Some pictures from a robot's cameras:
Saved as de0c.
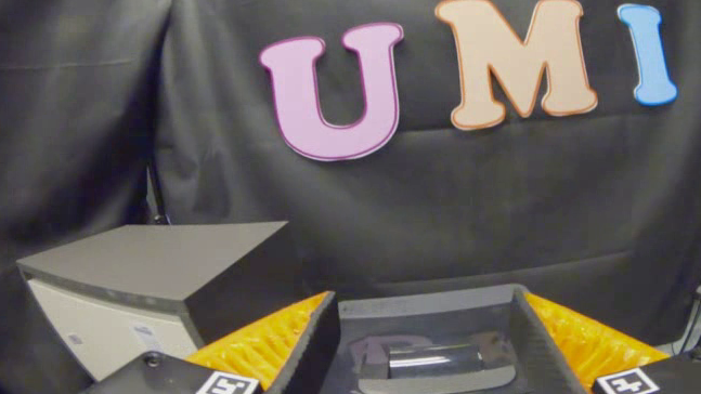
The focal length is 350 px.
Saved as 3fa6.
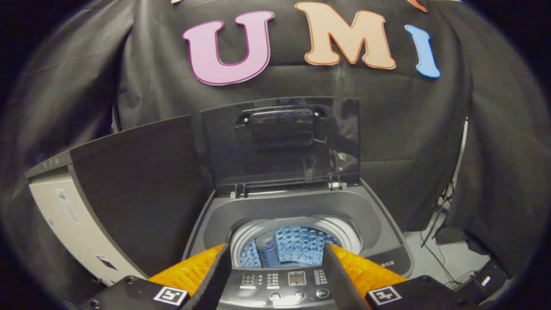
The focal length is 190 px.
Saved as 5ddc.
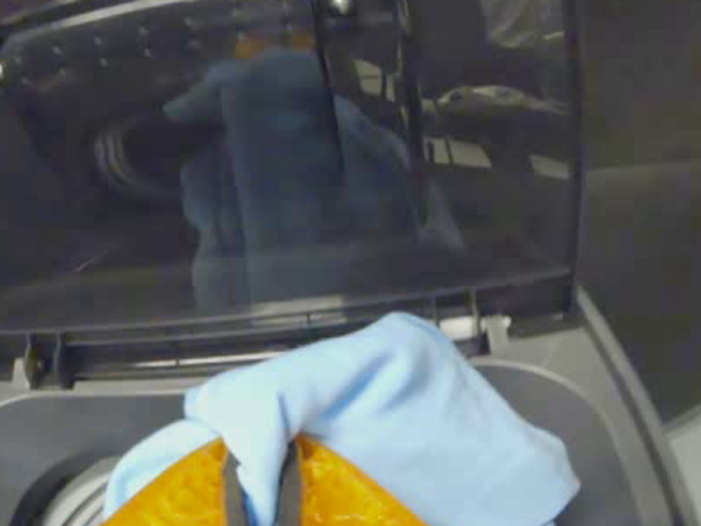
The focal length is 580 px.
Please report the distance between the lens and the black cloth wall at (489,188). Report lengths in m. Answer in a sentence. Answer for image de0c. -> The black cloth wall at (489,188) is at a depth of 0.676 metres.
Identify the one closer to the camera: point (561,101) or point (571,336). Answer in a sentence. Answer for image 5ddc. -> Of point (561,101) and point (571,336), the lower depth value goes to point (561,101).
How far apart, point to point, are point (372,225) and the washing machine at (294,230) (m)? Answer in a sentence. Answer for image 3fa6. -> The actual distance between point (372,225) and the washing machine at (294,230) is close to 0.239 metres.
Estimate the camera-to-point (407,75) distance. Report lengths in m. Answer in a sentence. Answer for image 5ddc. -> The camera sees point (407,75) at a depth of 0.221 metres.
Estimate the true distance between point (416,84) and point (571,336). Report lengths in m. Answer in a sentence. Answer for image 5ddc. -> Measured in 3D, the distance from point (416,84) to point (571,336) is 0.165 metres.
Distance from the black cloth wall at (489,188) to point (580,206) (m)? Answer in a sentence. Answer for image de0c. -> Between point (580,206) and the black cloth wall at (489,188), the distance is 0.220 metres.
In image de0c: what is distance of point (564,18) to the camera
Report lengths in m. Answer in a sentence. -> In camera coordinates, point (564,18) has a depth of 0.541 metres.
